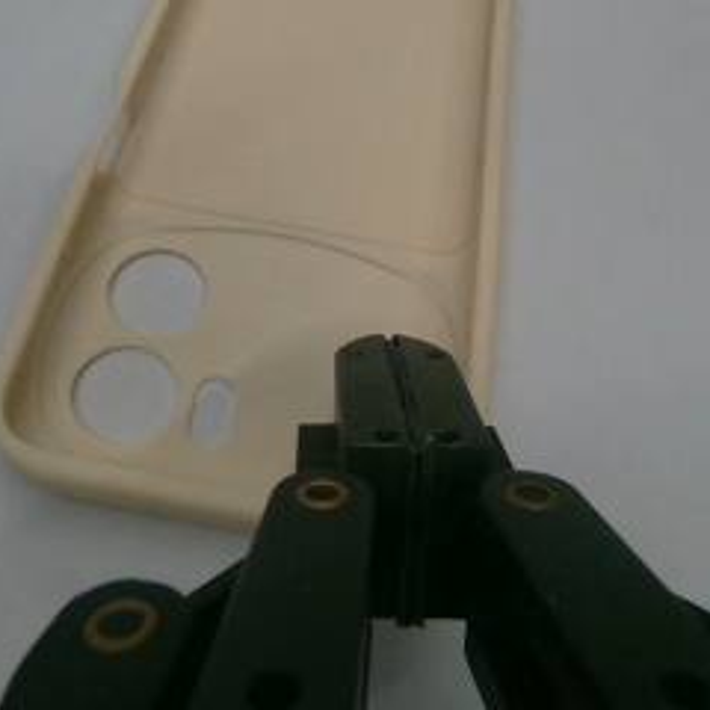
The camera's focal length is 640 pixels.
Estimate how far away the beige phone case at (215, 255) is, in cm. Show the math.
Real size: about 8.8 cm
Edge pixels: (43, 247), (495, 269)
Size in pixels = sqrt((495 - 43)^2 + (269 - 247)^2) = 453 px
Distance = focal length * real size / size in pixels = 640 * 8.8 / 453 = 12.4 cm
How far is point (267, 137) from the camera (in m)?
0.140
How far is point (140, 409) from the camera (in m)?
0.112
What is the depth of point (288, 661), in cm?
4.8
